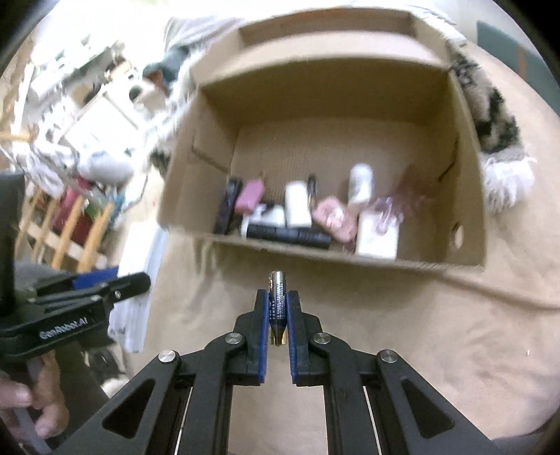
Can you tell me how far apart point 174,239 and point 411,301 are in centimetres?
30.7

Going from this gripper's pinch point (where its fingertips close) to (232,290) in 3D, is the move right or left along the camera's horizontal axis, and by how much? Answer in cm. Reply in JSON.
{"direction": "left", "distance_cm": 5.1}

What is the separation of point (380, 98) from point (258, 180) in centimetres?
17.5

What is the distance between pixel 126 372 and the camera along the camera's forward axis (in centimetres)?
22.1

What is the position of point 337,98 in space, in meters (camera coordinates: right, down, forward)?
(0.064, -0.157, 0.191)

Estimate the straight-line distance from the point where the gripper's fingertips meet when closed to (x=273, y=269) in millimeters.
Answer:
94

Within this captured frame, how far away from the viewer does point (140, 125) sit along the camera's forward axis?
2.038 metres

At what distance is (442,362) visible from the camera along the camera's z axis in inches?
5.11

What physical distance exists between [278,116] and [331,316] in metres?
0.243

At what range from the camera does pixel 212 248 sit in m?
0.258

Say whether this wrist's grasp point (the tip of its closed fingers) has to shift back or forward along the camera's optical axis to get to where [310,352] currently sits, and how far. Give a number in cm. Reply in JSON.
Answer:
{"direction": "back", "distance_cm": 5.6}

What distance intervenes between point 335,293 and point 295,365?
0.136 metres

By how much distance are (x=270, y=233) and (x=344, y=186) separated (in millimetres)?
94

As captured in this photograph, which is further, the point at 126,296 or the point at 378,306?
the point at 378,306

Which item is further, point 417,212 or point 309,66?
point 417,212

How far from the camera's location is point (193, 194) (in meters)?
0.211

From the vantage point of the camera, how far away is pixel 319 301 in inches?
7.68

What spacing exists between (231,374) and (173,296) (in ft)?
0.730

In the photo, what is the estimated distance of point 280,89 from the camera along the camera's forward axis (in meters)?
0.191

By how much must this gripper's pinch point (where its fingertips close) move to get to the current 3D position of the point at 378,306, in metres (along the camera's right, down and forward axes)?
(0.090, 0.021, 0.046)

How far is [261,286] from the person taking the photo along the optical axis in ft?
0.716

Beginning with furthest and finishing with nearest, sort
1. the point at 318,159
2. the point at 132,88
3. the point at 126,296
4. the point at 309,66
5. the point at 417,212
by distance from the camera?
the point at 132,88 > the point at 318,159 > the point at 417,212 > the point at 309,66 > the point at 126,296

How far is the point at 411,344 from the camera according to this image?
0.492 feet

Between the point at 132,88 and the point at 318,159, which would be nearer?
the point at 318,159

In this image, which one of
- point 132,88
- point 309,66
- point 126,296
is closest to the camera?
point 126,296

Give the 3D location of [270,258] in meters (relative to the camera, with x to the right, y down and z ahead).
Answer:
(-0.009, 0.016, 0.229)

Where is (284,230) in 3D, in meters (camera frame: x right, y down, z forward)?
(0.005, -0.011, 0.203)
